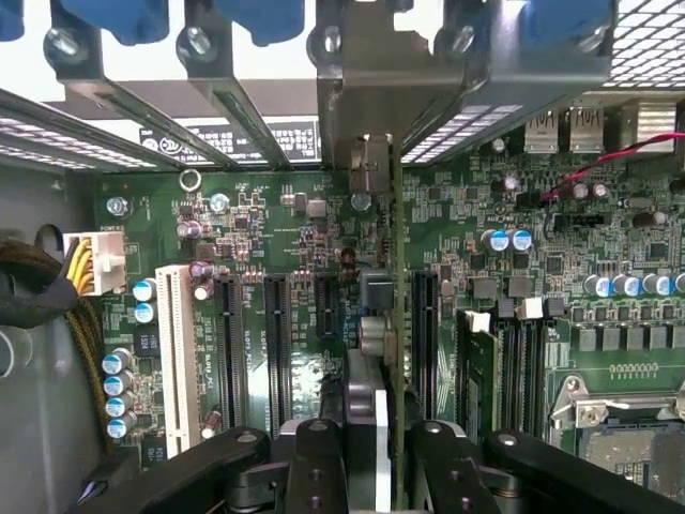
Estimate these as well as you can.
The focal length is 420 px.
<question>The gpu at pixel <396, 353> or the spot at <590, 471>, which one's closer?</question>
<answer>the spot at <590, 471></answer>
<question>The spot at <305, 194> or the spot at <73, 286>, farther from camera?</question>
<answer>the spot at <305, 194></answer>
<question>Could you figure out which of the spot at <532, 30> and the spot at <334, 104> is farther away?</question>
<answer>the spot at <334, 104></answer>
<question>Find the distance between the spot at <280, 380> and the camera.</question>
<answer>18.0 cm</answer>
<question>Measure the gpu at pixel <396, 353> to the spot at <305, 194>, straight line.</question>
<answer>8.1 cm</answer>
